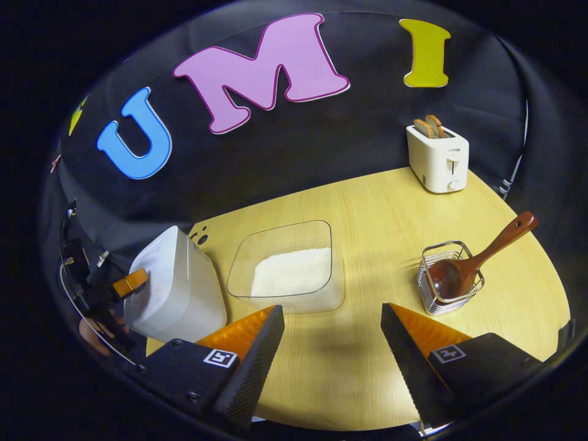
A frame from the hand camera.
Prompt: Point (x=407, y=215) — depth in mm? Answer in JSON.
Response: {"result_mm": 426}

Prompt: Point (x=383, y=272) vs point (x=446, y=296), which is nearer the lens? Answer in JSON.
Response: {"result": "point (x=446, y=296)"}

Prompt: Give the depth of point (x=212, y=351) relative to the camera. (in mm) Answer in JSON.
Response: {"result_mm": 68}

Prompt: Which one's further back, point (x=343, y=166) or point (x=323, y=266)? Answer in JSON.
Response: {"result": "point (x=343, y=166)"}

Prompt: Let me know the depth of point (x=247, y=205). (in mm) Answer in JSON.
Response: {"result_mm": 734}

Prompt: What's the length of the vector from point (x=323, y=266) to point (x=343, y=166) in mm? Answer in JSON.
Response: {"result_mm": 372}

